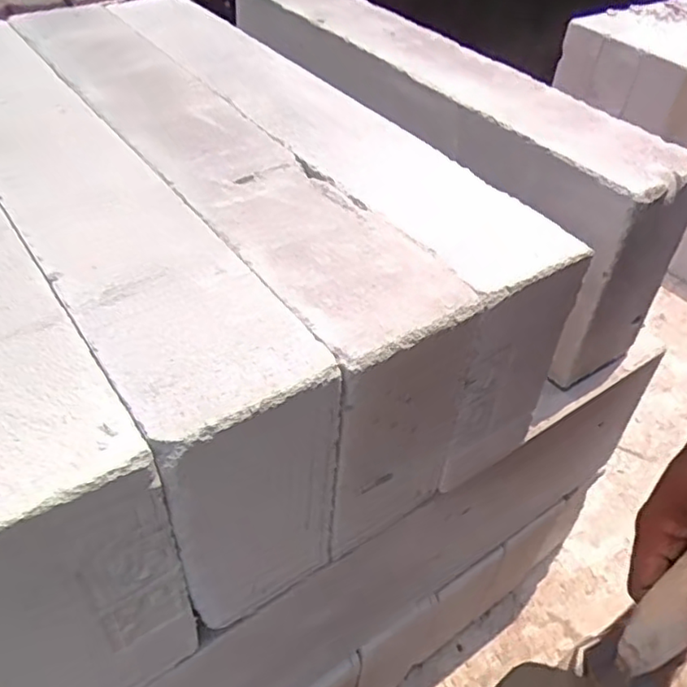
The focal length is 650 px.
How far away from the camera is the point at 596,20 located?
4.701ft

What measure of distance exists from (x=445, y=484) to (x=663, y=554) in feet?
0.51

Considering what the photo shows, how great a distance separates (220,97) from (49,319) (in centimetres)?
29.2

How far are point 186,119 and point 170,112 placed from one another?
0.67 inches

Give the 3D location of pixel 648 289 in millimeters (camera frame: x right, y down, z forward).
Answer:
(268, -47, 570)

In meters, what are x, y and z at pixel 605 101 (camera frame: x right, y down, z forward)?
(0.569, -0.526, 1.404)

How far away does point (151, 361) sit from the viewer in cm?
31.9

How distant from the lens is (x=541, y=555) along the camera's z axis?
36.28 inches

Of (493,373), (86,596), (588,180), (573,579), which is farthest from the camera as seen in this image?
(573,579)

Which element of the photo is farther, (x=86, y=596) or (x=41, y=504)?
(x=86, y=596)

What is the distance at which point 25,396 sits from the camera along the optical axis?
0.30 metres

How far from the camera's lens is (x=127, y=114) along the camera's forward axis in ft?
1.72

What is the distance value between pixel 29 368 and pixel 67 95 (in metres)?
0.33

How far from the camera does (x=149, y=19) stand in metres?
0.68

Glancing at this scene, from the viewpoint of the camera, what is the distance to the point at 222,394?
1.006ft

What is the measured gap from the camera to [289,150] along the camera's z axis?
1.608ft

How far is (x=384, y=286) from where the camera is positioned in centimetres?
37.3

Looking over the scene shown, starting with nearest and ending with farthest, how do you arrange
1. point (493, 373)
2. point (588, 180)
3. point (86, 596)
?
1. point (86, 596)
2. point (493, 373)
3. point (588, 180)

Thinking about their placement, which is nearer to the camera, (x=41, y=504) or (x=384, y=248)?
(x=41, y=504)

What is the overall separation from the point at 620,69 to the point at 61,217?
1.35 meters

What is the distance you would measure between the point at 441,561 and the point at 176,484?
385 mm

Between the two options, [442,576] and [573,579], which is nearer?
[442,576]

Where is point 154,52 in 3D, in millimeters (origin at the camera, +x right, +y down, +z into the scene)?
(-181, -278, 621)
